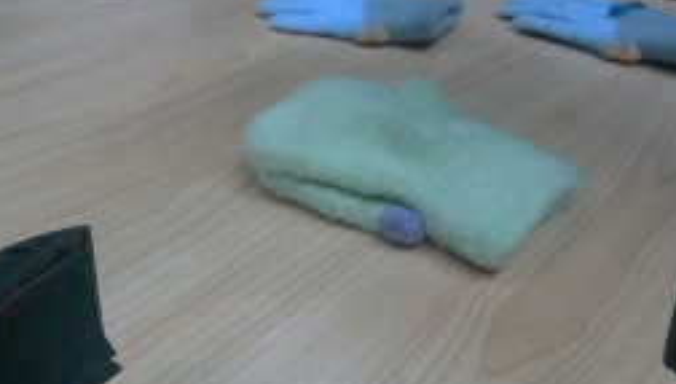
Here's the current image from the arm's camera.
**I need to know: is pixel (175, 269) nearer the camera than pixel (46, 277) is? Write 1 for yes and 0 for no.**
0

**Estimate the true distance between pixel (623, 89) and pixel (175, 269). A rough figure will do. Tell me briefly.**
It's about 24 centimetres.

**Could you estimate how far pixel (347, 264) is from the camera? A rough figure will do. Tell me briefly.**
19 centimetres, roughly.

